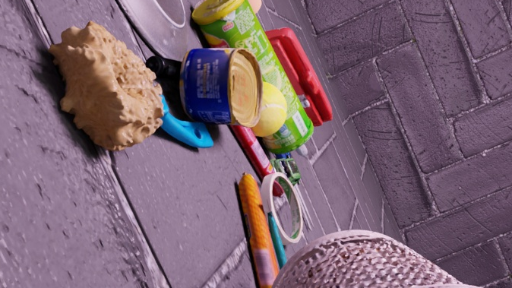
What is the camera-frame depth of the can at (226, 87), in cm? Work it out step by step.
Edge pixels: (179, 83), (263, 83)
Real span parallel to the image plane ~ 8.2 cm
Span in the image = 263 - 179 = 84 px
Focal length ~ 700 px
Distance = focal length * real span / span in the image = 700 * 8.2 / 84 = 68.3 cm
